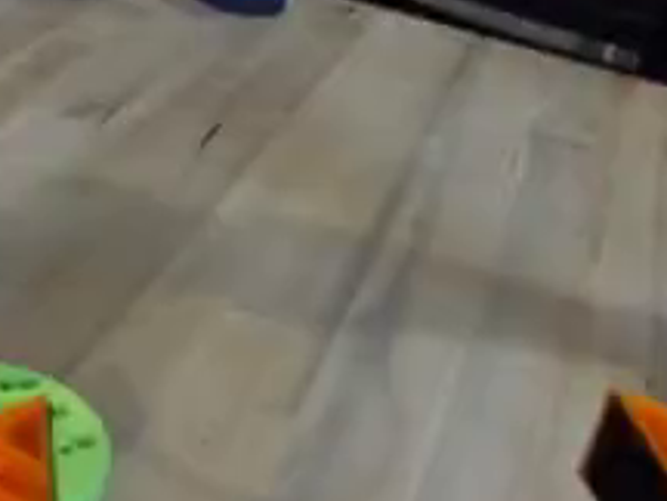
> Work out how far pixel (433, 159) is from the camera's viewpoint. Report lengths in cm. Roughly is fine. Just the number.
75
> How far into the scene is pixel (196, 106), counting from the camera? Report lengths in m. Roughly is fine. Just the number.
0.73
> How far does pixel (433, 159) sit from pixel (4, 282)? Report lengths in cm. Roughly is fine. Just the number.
33
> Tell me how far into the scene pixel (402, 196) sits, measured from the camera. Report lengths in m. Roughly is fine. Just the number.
0.69
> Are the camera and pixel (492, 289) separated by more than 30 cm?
yep
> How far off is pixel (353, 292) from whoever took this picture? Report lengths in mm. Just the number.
576
